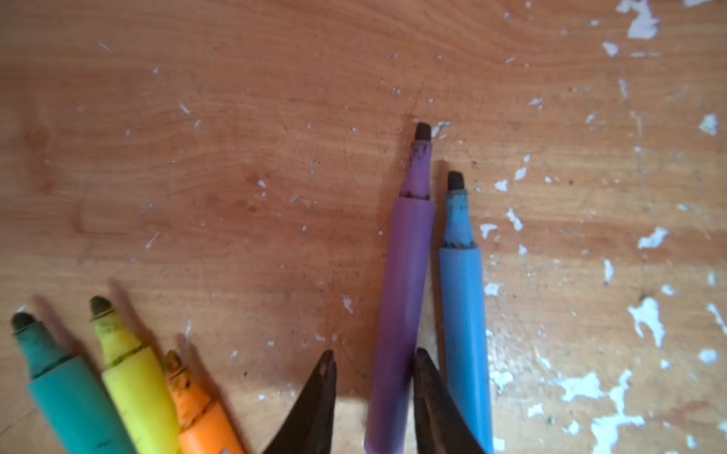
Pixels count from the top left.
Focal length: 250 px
- Say the depth of the blue pen at column 464, row 314.
- 9.2 centimeters
- Tell me the distance from the viewpoint to the spot at pixel column 349, row 193.
- 10.3 centimeters
- In three-dimensional space, how far apart are the purple pen at column 405, row 275 and the spot at pixel column 306, row 250?
- 4.2 centimeters
- Camera distance of the purple pen at column 405, row 275?
- 9.2 centimeters
